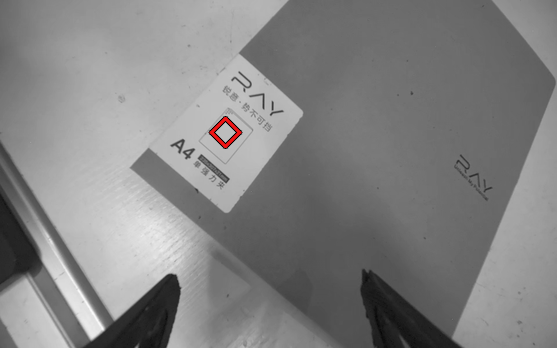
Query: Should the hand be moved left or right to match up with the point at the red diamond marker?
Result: I'd say left.
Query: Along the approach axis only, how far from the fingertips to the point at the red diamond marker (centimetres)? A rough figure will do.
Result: About 6 cm.
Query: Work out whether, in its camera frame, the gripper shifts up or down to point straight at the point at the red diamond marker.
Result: Up from the camera's view.
